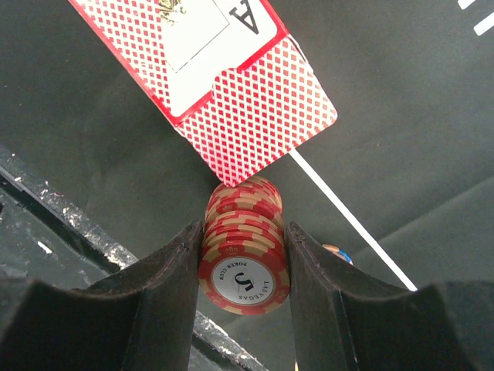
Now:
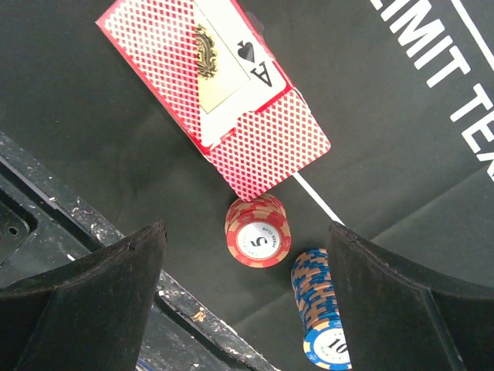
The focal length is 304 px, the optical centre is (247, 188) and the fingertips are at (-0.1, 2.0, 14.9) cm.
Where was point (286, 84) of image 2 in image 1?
[278, 30]
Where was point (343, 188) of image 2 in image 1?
[354, 172]
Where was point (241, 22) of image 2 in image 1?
out of view
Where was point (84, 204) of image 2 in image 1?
[53, 186]
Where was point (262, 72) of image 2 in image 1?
[245, 13]
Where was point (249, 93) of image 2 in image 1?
[229, 43]
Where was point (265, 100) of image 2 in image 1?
[249, 53]
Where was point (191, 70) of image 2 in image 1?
[151, 13]
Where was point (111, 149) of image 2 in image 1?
[72, 120]
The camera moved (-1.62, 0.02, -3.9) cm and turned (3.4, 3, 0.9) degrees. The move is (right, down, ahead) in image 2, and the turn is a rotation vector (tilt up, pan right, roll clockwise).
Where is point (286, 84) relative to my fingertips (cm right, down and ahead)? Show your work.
In image 1: (278, 30)
Lens distortion: small
Corrected for the turn = (278, 30) rotated by (-3.4, -3, -0.9) degrees = (259, 52)
Shift in y = 52 - 84 = -32 px
Pixels from centre = 52 - 188 = -136 px
Depth = (focal length * move down - pixels from centre * move ahead) / shift = (304 * 0.02 - (-136) * (-3.9)) / (-32) = (6.08 - 530.4) / (-32) = -524.32 / (-32) = 16.4 cm
Right of the camera = (x - centre x) * depth / focal length = (286 - 247) * 16.4 / 304 = 2.1 cm
Down from the camera = (y - centre y) * depth / focal length = (84 - 188) * 16.4 / 304 = -5.6 cm
From the fingertips = (right, down, depth) - fingertips = (2.1, -5.6, 16.4) - (-0.1, 2.0, 14.9) = (2.2, -7.6, 1.5) cm
Between the fingers? no
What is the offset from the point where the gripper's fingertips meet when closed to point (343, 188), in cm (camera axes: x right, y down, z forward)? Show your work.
In image 1: (354, 172)
Lens distortion: small
Corrected for the turn = (354, 172) rotated by (-3.4, -3, -0.9) degrees = (336, 189)
Shift in x = 336 - 343 = -7 px, too small to triangulate
Estimated depth ≈ 20.5 cm
Right of the camera = (x - centre x) * depth / focal length = (343 - 247) * 20.5 / 304 = 6.5 cm
Down from the camera = (y - centre y) * depth / focal length = (188 - 188) * 20.5 / 304 = 0.0 cm
From the fingertips = (right, down, depth) - fingertips = (6.5, 0.0, 20.5) - (-0.1, 2.0, 14.9) = (6.6, -2.0, 5.6) cm
Between the fingers? no
